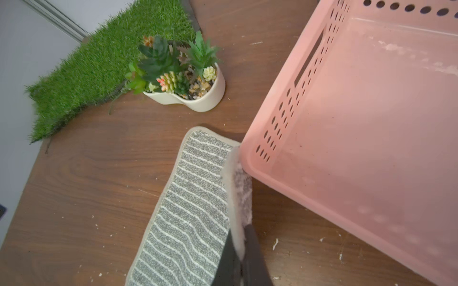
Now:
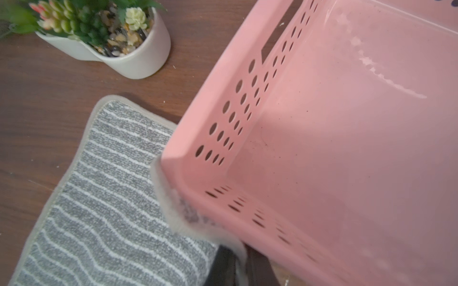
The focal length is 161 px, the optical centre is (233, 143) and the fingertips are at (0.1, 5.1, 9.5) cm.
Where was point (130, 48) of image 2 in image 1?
[204, 92]
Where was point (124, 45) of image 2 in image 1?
[199, 90]
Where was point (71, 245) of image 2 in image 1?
[177, 233]
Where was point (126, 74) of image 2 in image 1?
[197, 109]
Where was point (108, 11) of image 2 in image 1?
[187, 71]
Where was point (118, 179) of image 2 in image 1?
[203, 187]
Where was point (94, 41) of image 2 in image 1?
[183, 92]
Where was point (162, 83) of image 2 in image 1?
[221, 111]
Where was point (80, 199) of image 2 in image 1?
[177, 202]
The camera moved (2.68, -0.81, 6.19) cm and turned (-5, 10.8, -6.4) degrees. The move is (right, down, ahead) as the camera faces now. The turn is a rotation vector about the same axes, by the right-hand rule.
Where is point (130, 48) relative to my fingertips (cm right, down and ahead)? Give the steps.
Same point in image 1: (204, 92)
Lens distortion: small
Corrected for the turn = (204, 92) rotated by (5, -10.8, 6.4) degrees = (177, 68)
Disparity in x = 177 - 130 = 47 px
Pixels from centre = 177 - 233 = -56 px
Depth = (focal length · move right - pixels from centre · move ahead) / disparity = (161 · 2.68 - (-56) · 6.19) / 47 = (431.48 - (-346.64)) / 47 = 778.12 / 47 = 16.6 cm
Right of the camera ≈ -10.6 cm
Down from the camera ≈ -9.2 cm
From the fingertips = (right, down, depth) - fingertips = (-10.6, -9.2, 16.6) - (0.1, 5.1, 9.5) = (-10.7, -14.3, 7.1) cm
Is that point where the fingertips would close? no
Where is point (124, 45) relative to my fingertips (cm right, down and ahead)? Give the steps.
Same point in image 1: (199, 90)
Lens distortion: small
Corrected for the turn = (199, 90) rotated by (5, -10.8, 6.4) degrees = (171, 65)
Disparity in x = 171 - 124 = 47 px
Pixels from centre = 171 - 233 = -62 px
Depth = (focal length · move right - pixels from centre · move ahead) / disparity = (161 · 2.68 - (-62) · 6.19) / 47 = (431.48 - (-383.78)) / 47 = 815.26 / 47 = 17.3 cm
Right of the camera ≈ -11.8 cm
Down from the camera ≈ -9.9 cm
From the fingertips = (right, down, depth) - fingertips = (-11.8, -9.9, 17.3) - (0.1, 5.1, 9.5) = (-11.9, -15.0, 7.8) cm
Is that point where the fingertips would close? no
